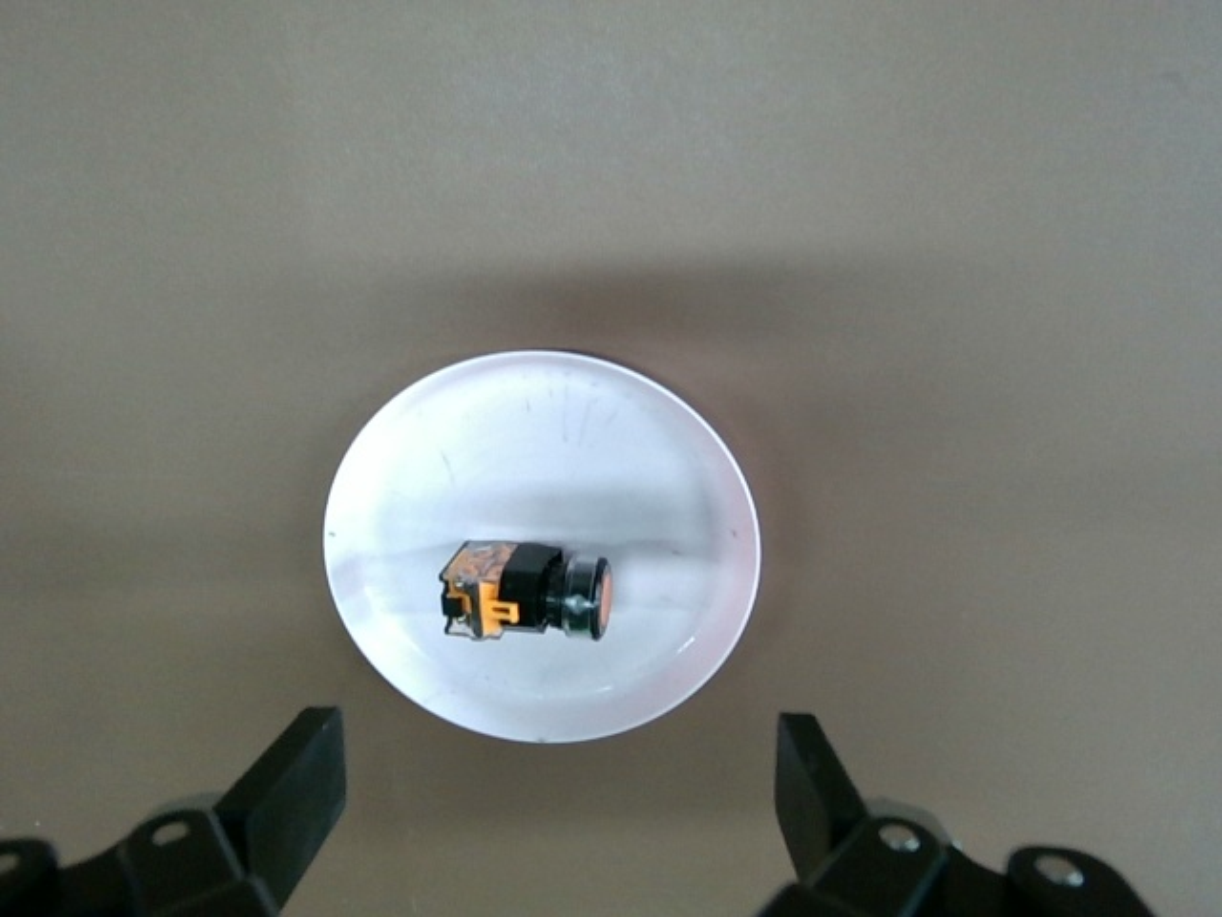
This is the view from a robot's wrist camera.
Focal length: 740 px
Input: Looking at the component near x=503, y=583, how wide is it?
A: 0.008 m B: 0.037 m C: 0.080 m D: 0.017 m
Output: B
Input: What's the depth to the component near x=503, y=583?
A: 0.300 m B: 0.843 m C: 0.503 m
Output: A
